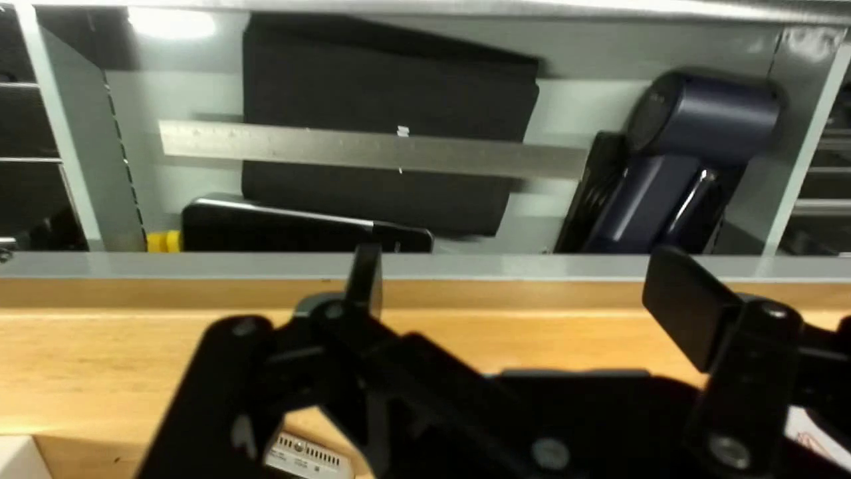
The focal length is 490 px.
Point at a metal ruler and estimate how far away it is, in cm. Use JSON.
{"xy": [373, 151], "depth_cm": 34.6}
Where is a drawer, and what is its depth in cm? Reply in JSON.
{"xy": [86, 126], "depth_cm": 34.5}
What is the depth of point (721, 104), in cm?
33.5
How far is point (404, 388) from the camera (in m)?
0.085
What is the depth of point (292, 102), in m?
0.335
